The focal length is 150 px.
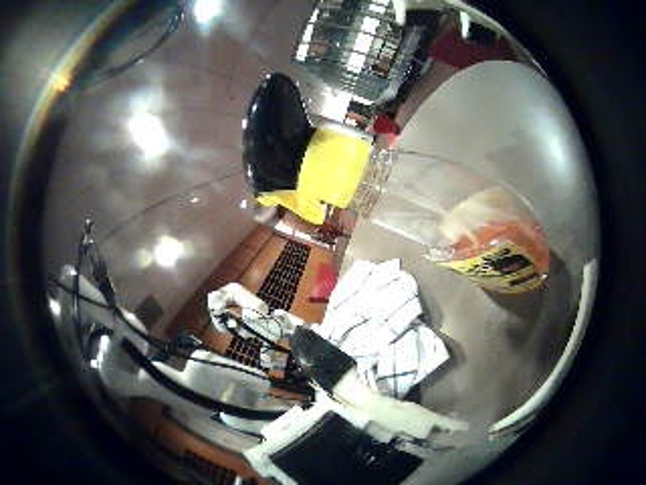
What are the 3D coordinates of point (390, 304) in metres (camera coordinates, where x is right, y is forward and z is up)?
(0.107, 0.209, -0.099)

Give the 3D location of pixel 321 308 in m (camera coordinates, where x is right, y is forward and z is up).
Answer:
(0.037, 3.622, -1.730)

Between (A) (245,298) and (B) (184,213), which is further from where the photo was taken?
(B) (184,213)

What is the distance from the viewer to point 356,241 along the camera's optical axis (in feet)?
2.187

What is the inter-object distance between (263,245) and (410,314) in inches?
185.31

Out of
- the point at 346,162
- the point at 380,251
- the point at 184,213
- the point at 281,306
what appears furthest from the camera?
the point at 281,306

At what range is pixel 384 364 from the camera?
0.143m

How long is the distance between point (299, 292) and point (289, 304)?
1.477 feet

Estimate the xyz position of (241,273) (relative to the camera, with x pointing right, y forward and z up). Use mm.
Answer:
(-1977, 3493, -865)

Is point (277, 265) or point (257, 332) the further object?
point (277, 265)

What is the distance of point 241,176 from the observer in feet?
10.251

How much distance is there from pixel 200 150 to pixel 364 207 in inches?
113.67

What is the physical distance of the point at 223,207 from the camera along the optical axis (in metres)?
2.920

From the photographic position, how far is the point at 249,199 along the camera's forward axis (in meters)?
3.858

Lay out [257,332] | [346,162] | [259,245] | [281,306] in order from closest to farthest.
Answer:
[346,162] → [257,332] → [281,306] → [259,245]

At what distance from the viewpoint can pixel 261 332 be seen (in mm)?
545

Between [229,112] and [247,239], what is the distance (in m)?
3.416

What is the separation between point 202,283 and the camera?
283.9 cm

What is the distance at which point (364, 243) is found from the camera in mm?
551

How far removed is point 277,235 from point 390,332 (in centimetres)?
513.7

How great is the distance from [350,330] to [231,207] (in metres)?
3.760

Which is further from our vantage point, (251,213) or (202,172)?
(251,213)

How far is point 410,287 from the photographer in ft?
0.669
